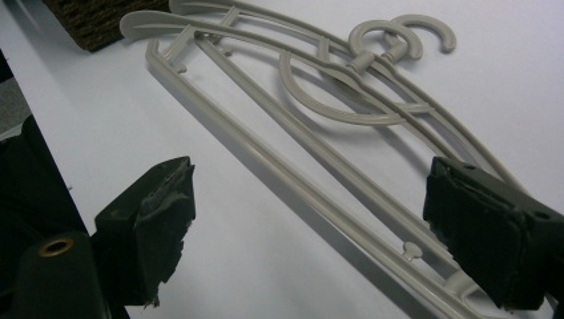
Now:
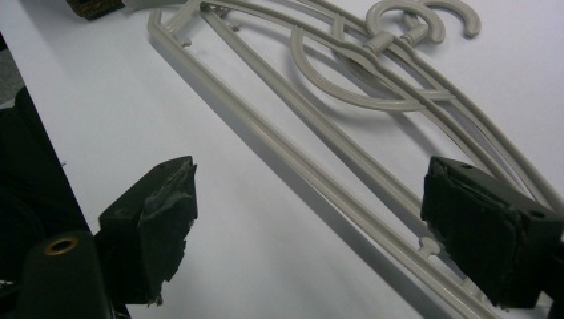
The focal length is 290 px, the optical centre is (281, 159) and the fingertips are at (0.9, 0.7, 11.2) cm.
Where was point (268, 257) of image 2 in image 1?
[262, 267]
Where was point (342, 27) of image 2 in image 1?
[327, 48]
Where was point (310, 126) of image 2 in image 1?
[301, 143]
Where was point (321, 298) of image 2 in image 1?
[313, 304]
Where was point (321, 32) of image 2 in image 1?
[307, 54]
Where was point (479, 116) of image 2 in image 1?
[457, 126]
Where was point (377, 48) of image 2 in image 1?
[359, 67]
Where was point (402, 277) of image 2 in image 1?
[388, 280]
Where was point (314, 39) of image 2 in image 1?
[301, 60]
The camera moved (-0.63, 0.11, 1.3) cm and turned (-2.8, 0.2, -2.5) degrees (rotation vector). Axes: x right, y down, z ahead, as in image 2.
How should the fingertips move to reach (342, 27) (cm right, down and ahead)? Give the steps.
In image 1: (327, 48)
Lens distortion: small
With the camera's turn undone = (327, 48) rotated by (2.8, -0.2, 2.5) degrees = (332, 34)
Parallax in x = 332 - 342 = -10 px
Pixels from centre = 332 - 281 = 51 px
Depth = (focal length * move right - pixels from centre * move ahead) / parallax = (290 * (-0.63) - 51 * 1.3) / (-10) = (-182.7 - 66.3) / (-10) = -249 / (-10) = 24.9 cm
Right of the camera = (x - centre x) * depth / focal length = (342 - 281) * 24.9 / 290 = 5.2 cm
Down from the camera = (y - centre y) * depth / focal length = (27 - 159) * 24.9 / 290 = -11.3 cm
Offset = (right, down, depth) - fingertips = (5.2, -11.3, 24.9) - (0.9, 0.7, 11.2) = (4.3, -12.0, 13.7) cm
If I closed now, would that point be between the fingertips? no
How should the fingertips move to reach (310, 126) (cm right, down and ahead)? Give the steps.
In image 1: (301, 143)
Lens distortion: small
With the camera's turn undone = (301, 143) rotated by (2.8, -0.2, 2.5) degrees = (301, 130)
Parallax in x = 301 - 310 = -9 px, too small to triangulate
Depth ~ 20.9 cm
Right of the camera = (x - centre x) * depth / focal length = (310 - 281) * 20.9 / 290 = 2.1 cm
Down from the camera = (y - centre y) * depth / focal length = (126 - 159) * 20.9 / 290 = -2.4 cm
Offset = (right, down, depth) - fingertips = (2.1, -2.4, 20.9) - (0.9, 0.7, 11.2) = (1.2, -3.1, 9.7) cm
If I closed now, would that point be between the fingertips? no
